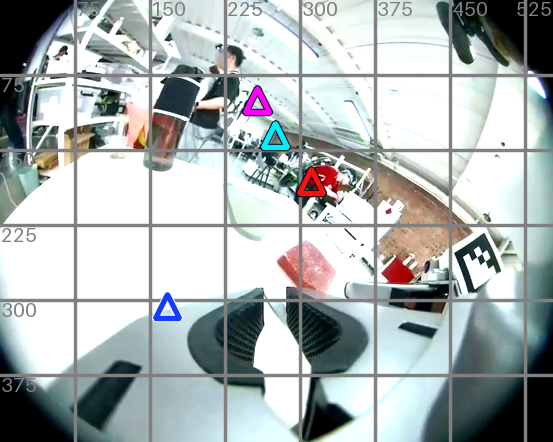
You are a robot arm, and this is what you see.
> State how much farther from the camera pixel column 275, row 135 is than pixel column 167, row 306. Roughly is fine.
5.34 meters
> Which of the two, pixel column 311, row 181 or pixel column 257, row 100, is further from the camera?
pixel column 257, row 100
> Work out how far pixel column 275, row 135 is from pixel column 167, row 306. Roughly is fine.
6.71 meters
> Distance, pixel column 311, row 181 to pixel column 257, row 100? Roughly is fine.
5.61 meters
